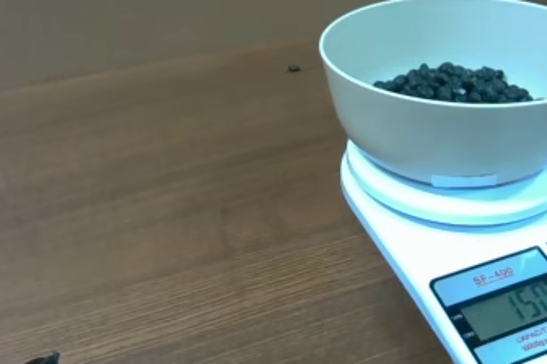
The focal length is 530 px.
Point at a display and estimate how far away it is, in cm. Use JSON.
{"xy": [525, 306], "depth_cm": 25.8}
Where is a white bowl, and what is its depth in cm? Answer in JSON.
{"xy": [451, 145], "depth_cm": 26.3}
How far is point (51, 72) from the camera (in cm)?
54.0
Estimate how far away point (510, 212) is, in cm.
28.7
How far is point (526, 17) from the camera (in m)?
0.353
